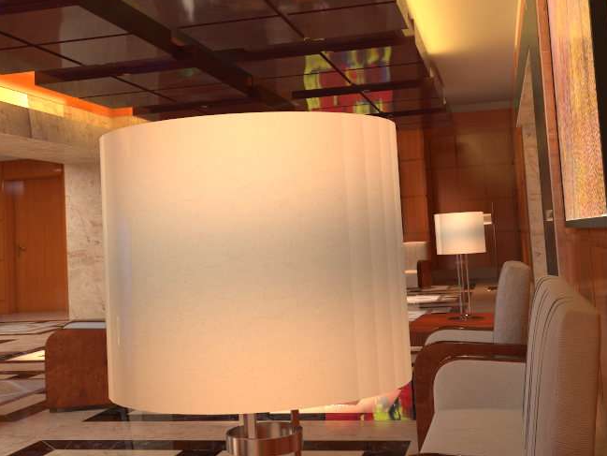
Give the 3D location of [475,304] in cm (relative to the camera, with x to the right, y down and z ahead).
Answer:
(265, 117, 1291)

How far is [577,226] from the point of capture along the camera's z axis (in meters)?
3.99

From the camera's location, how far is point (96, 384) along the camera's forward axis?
6093mm

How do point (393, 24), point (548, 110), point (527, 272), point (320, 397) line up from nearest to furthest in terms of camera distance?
point (320, 397) < point (527, 272) < point (548, 110) < point (393, 24)

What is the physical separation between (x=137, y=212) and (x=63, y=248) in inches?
648

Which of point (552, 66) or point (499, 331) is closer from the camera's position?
point (499, 331)

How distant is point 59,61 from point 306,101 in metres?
4.60

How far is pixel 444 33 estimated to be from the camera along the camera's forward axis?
41.3 ft

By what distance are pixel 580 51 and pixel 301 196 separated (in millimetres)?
2851

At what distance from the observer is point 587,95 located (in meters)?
3.19

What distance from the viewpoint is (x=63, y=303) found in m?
16.6

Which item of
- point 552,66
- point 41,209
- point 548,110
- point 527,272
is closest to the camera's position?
point 527,272

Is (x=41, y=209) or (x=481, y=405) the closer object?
(x=481, y=405)

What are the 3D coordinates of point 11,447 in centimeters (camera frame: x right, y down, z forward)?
(-176, 132, 510)

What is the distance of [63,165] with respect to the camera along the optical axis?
53.3ft

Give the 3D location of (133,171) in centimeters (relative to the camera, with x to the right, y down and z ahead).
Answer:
(-17, -6, 82)

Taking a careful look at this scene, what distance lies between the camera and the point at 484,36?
42.6ft

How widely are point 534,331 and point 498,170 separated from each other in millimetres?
17326

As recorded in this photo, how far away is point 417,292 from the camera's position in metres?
16.2

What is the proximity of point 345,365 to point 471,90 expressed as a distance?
58.5ft

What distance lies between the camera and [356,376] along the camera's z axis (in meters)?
0.81

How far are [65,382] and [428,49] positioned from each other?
9.41 m

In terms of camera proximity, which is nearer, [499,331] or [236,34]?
[499,331]
